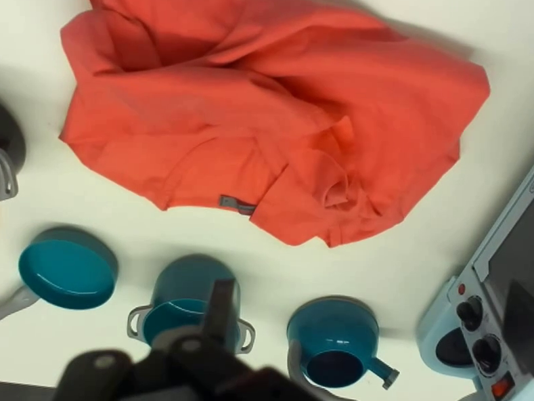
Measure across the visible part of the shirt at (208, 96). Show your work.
Physical span ≈ 37.9 cm
Endpoints: (67, 57), (454, 164)
Span in the image = √((454 − 67)² + (164 − 57)²) = 402 px
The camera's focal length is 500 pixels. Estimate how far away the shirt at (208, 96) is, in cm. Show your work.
Distance = focal length × physical span / span in the image = 500 × 37.9 / 402 = 47.1 cm
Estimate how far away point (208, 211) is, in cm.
57.5
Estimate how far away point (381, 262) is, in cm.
62.1
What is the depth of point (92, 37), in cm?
40.0
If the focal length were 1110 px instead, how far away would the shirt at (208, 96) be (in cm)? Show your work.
Distance = focal length × physical span / span in the image = 1110 × 37.9 / 402 = 104.6 cm
